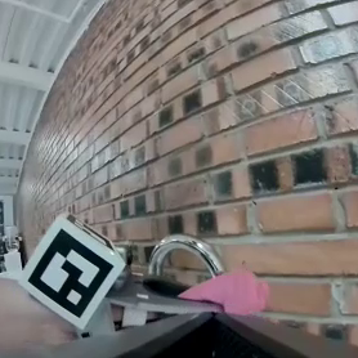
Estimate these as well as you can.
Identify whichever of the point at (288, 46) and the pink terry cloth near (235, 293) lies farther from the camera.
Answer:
point at (288, 46)
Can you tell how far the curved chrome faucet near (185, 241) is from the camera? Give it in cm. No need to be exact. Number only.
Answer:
26
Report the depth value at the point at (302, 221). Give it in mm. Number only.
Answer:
224
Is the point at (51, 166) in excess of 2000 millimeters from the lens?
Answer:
no
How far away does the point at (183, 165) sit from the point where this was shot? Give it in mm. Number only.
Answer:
392
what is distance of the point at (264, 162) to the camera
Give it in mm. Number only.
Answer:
275
